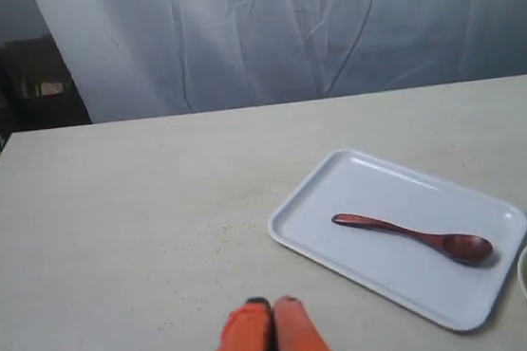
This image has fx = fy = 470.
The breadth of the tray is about 258 mm.
